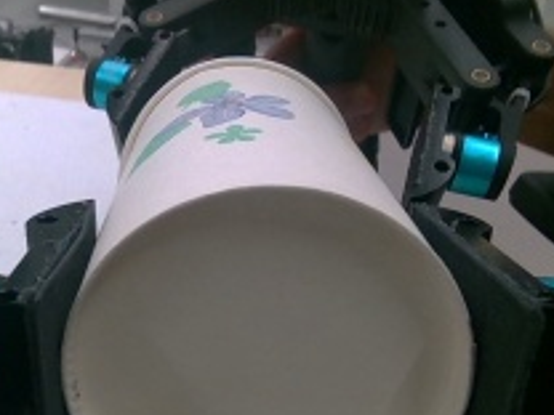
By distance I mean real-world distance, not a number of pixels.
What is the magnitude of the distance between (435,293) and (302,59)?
162mm

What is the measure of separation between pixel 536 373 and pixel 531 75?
121 mm

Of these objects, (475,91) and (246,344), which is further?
(475,91)

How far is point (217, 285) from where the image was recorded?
74mm

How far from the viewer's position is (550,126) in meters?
0.325

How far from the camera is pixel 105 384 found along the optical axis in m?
0.075

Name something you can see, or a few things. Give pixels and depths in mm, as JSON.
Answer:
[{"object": "cup", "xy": [262, 331], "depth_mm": 76}]

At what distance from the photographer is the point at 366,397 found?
8.0 centimetres

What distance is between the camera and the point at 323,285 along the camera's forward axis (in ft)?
0.248

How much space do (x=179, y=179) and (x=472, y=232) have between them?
5.1cm

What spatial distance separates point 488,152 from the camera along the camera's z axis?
163mm

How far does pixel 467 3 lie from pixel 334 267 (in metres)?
0.145

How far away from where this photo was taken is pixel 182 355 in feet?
0.247

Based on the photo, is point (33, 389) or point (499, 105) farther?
point (499, 105)

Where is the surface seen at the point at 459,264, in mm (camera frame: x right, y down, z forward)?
(28, 9, 93)

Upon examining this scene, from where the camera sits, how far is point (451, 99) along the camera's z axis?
17.0 centimetres

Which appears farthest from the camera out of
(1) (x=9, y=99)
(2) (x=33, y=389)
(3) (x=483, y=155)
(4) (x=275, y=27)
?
(1) (x=9, y=99)

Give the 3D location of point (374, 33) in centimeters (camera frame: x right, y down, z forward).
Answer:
(3.1, -5.7, 19.8)
